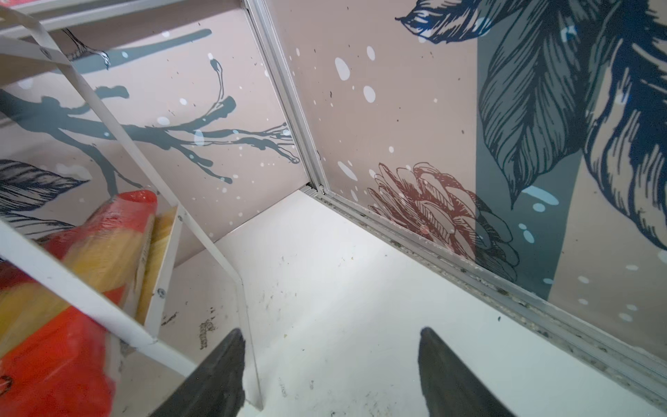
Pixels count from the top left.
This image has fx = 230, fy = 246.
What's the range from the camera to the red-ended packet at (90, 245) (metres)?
0.198

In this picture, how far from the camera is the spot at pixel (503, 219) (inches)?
10.9

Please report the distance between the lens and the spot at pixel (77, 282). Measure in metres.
0.137

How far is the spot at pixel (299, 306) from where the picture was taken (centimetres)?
32.9

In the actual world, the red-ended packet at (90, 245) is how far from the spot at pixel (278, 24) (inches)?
17.2

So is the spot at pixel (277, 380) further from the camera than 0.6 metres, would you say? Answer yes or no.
no

